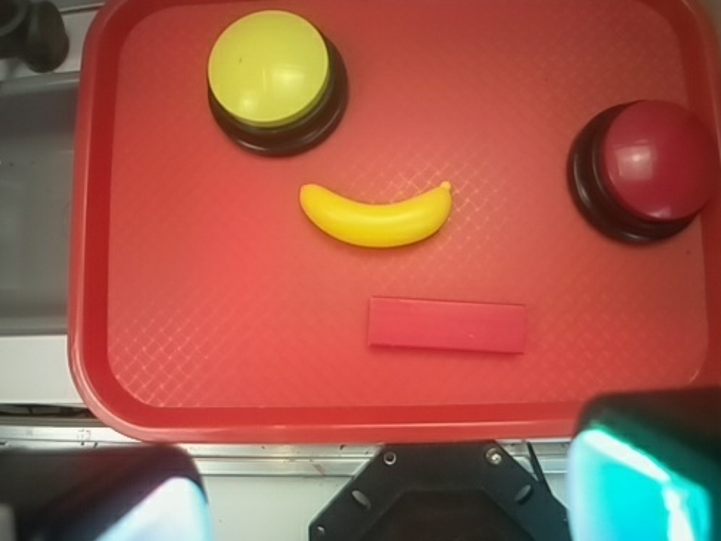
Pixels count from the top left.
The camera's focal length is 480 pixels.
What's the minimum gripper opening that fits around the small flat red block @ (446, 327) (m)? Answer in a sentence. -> In reality, the small flat red block @ (446, 327) is 0.028 m wide.
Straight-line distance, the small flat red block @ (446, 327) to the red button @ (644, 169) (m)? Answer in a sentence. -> Taking depth into account, the small flat red block @ (446, 327) and the red button @ (644, 169) are 0.147 m apart.
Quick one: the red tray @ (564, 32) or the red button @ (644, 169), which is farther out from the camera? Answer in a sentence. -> Of the red button @ (644, 169) and the red tray @ (564, 32), the more distant from the viewpoint is the red tray.
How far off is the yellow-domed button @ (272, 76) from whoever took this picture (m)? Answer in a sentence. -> In this image, the depth of the yellow-domed button @ (272, 76) is roughly 0.274 m.
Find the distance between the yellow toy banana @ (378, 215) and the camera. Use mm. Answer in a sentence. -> Looking through the camera, the yellow toy banana @ (378, 215) is about 281 mm away.
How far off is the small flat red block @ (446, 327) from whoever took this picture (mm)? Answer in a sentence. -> Measured from the camera, the small flat red block @ (446, 327) is 284 mm away.
